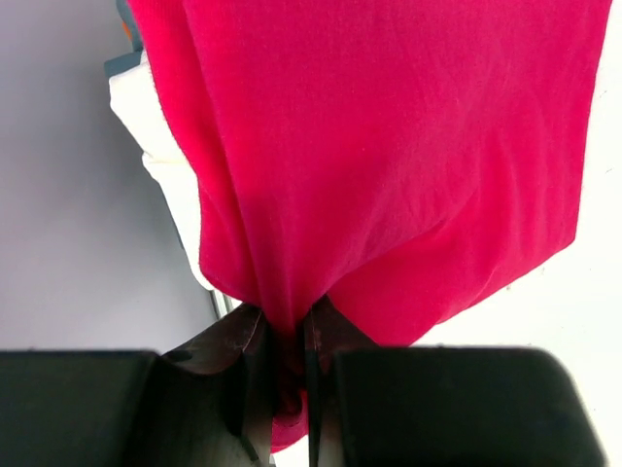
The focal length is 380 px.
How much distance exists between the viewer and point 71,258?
0.30 meters

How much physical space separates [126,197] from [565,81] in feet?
1.19

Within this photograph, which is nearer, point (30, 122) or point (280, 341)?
point (280, 341)

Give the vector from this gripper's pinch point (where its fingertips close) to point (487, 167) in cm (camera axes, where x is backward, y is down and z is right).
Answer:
(-6.8, -5.8, 10.9)

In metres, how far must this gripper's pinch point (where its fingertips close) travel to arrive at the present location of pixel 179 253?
0.31

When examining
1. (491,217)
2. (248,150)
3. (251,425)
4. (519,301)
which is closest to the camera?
(251,425)

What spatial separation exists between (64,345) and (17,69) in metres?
0.20

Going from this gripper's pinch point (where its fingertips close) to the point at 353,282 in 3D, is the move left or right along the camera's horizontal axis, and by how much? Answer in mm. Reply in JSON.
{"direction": "right", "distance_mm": 26}

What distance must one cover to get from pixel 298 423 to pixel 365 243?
6.9 centimetres

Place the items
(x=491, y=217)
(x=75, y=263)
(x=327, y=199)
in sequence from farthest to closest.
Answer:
1. (x=75, y=263)
2. (x=491, y=217)
3. (x=327, y=199)

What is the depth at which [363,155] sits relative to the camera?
131 millimetres

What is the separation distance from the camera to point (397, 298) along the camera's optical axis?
185mm

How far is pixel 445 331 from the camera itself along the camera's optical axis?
369mm

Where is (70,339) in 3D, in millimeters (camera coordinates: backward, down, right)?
(-290, 77, -183)

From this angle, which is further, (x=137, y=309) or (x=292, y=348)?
(x=137, y=309)

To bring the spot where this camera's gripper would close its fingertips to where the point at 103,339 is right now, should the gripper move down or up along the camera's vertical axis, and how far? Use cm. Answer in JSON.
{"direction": "down", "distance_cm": 6.8}

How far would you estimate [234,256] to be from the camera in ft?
0.35

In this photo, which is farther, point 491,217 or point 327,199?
point 491,217

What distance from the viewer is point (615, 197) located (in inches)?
11.58

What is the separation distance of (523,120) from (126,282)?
342mm

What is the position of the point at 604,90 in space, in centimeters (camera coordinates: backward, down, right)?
(-27.2, -10.8, 21.5)

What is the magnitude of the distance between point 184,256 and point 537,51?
0.38 meters

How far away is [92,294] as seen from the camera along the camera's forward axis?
0.32 m

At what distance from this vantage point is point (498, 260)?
0.24m

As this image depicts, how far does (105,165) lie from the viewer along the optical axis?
339 mm

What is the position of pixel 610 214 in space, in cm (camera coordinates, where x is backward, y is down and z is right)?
(-29.9, -2.0, 24.2)

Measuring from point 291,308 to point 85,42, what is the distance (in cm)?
34.9
